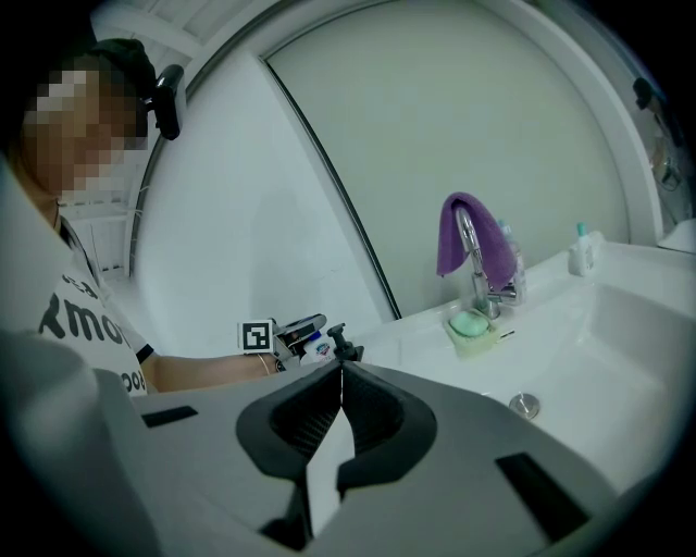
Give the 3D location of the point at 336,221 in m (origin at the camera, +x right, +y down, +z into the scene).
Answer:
(-0.022, -0.158, 0.424)

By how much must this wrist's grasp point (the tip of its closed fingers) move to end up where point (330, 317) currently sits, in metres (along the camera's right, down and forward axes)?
(-0.038, 0.059, 0.390)

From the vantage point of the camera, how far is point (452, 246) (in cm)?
23.5

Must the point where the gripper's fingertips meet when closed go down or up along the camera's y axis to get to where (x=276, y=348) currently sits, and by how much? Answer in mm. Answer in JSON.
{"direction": "down", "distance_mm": 80}

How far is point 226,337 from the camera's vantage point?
2.414 feet

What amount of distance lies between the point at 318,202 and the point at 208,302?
31.35 inches

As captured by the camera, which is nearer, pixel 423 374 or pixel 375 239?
pixel 423 374

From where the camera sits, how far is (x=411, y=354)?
0.334 m

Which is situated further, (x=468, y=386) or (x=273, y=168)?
(x=273, y=168)

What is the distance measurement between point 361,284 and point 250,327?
0.285 metres

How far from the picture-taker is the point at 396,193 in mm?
525

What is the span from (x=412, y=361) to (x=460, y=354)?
0.328 feet

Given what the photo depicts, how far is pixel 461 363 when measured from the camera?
25.8 centimetres

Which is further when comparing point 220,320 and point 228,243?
point 220,320

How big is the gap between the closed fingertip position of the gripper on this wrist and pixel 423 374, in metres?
0.273

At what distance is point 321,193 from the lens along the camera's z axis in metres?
0.419

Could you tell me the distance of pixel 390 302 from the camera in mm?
622

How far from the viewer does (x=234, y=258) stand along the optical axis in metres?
0.583

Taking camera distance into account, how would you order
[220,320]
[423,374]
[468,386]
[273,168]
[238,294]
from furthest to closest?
[220,320]
[238,294]
[273,168]
[423,374]
[468,386]

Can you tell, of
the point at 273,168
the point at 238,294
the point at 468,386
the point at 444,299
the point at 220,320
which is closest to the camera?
the point at 468,386

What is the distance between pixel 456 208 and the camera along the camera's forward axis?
0.658 ft

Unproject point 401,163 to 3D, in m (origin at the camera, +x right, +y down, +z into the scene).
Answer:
(0.202, -0.414, 0.493)

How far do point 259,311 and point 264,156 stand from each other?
56.8cm

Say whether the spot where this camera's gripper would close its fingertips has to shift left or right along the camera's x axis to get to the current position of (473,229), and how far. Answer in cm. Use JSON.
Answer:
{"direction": "right", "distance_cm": 17.9}

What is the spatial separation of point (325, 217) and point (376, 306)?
286 mm

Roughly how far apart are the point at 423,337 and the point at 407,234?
0.356 metres

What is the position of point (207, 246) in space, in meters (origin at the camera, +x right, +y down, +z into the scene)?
(-0.650, -0.162, 0.635)
